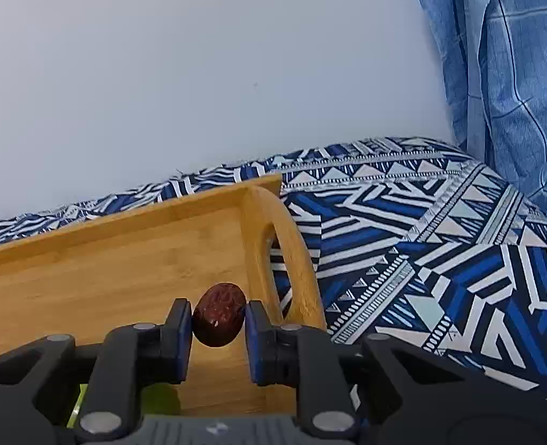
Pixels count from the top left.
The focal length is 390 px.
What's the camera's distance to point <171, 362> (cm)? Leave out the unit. 9.0
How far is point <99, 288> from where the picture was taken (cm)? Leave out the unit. 27.0
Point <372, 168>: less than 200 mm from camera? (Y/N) N
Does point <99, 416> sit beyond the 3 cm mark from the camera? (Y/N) Y
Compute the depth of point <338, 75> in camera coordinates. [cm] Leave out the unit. 47.2
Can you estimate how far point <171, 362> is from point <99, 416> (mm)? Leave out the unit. 35
